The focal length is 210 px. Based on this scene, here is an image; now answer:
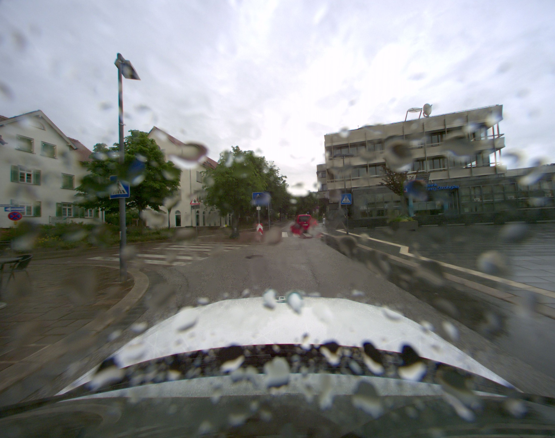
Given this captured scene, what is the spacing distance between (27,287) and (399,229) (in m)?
19.3

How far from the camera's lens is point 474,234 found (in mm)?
11834

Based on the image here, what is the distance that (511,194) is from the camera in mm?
22980

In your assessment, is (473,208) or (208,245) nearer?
(208,245)

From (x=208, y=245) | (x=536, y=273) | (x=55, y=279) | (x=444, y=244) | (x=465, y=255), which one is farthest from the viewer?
(x=208, y=245)

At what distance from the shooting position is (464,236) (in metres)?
11.3

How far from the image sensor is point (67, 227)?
17.6 m

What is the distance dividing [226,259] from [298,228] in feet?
40.9

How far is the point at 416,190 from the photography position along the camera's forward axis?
83.6 feet

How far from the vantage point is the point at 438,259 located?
665cm

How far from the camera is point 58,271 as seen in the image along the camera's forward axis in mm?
6602

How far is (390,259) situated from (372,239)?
556 centimetres

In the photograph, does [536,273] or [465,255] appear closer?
[536,273]

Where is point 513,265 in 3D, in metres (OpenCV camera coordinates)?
(6.18, 1.26, 5.53)

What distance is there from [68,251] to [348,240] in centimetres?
1867

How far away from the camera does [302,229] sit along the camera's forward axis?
19963 millimetres

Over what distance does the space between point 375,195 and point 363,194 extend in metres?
1.52

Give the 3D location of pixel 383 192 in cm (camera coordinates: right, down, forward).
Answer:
(1310, -321, 2658)

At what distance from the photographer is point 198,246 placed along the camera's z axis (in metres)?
12.5

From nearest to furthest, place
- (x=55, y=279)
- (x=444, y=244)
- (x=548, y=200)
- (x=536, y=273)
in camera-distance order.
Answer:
(x=536, y=273) → (x=55, y=279) → (x=444, y=244) → (x=548, y=200)

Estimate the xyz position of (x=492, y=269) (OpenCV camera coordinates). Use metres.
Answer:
(5.43, 1.31, 5.34)

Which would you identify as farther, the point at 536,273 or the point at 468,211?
the point at 468,211

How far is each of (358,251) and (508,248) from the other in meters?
5.20
